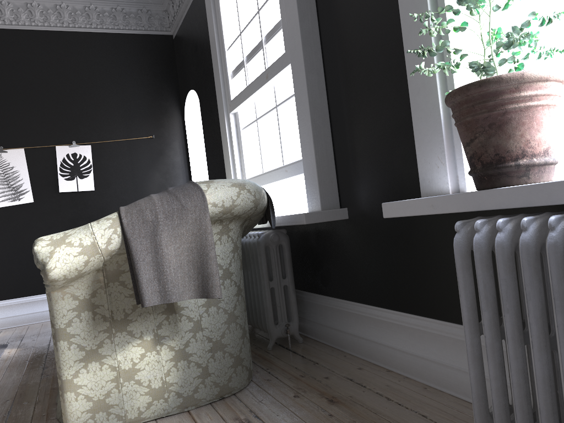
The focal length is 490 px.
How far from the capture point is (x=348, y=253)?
9.92ft

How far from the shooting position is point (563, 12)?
1.48 metres

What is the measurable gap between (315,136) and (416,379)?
150cm

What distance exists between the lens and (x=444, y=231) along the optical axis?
222 cm

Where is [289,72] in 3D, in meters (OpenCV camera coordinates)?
(0.05, -1.04, 3.42)

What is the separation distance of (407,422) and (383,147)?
1.34 meters

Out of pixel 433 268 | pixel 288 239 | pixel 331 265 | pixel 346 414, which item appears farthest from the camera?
pixel 288 239

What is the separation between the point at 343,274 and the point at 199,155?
3.98 m

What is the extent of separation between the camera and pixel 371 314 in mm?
2821

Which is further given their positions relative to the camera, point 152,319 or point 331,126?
point 331,126

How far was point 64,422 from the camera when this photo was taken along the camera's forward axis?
2.23 metres

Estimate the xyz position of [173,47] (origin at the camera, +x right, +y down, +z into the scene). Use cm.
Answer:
(-147, -235, 659)

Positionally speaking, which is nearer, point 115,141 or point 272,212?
point 272,212

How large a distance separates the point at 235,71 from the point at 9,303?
386 centimetres

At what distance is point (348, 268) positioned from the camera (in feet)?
9.99

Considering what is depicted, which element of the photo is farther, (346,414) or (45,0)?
(45,0)

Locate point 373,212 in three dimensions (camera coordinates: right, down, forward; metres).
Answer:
(0.51, -0.05, 2.73)

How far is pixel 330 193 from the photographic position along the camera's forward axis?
302 centimetres

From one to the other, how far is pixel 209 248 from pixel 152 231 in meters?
0.27

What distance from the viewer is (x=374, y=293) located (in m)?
2.81

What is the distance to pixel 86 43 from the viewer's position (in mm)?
6161

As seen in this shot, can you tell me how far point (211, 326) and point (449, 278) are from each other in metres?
1.19

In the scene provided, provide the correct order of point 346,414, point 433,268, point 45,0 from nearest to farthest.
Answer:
1. point 346,414
2. point 433,268
3. point 45,0
